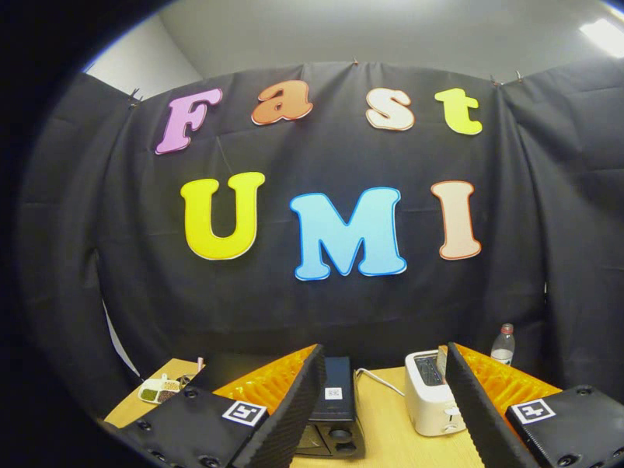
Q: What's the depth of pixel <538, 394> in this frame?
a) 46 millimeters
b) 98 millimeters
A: a) 46 millimeters
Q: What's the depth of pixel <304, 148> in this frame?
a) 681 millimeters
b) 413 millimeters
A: a) 681 millimeters
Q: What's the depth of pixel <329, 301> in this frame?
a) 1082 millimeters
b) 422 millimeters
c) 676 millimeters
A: c) 676 millimeters
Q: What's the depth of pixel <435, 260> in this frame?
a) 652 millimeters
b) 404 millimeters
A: a) 652 millimeters
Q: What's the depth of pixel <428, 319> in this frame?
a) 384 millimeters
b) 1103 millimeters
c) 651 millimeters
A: c) 651 millimeters
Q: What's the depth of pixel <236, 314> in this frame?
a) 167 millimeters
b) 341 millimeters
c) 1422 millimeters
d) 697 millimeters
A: d) 697 millimeters
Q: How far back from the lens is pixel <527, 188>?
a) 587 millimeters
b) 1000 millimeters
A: a) 587 millimeters
